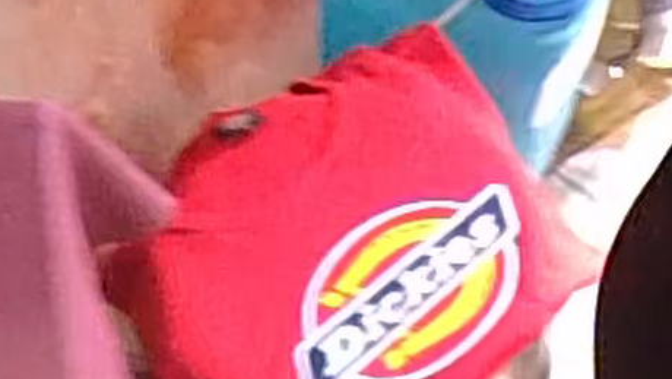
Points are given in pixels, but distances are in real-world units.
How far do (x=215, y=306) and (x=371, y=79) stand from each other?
0.29m

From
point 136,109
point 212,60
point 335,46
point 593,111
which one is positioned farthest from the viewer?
point 593,111

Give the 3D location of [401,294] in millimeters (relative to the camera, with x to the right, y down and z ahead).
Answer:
(50, 81, 906)

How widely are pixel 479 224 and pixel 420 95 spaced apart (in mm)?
182

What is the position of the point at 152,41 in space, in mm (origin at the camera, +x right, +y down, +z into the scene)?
(-148, -119, 945)

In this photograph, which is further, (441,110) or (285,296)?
(441,110)

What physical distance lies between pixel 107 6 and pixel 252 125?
172 mm

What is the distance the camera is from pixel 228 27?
104.6 cm

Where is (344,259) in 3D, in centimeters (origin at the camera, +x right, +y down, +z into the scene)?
(0.6, 5.5, 92.4)

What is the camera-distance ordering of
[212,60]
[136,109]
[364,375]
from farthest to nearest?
1. [212,60]
2. [136,109]
3. [364,375]

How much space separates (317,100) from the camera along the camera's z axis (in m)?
1.03

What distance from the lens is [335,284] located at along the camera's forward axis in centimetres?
91.1

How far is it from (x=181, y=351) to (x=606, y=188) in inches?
30.22

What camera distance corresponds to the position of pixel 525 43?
1.13m

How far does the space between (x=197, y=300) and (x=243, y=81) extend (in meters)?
0.30

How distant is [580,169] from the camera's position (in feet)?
4.79

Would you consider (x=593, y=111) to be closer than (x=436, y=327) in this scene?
No

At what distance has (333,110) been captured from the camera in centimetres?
102.4

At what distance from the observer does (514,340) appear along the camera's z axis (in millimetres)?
886

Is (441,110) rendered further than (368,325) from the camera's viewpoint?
Yes

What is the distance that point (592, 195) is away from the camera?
4.804 ft

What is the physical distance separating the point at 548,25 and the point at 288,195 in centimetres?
33.1

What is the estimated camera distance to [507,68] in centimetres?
114.4
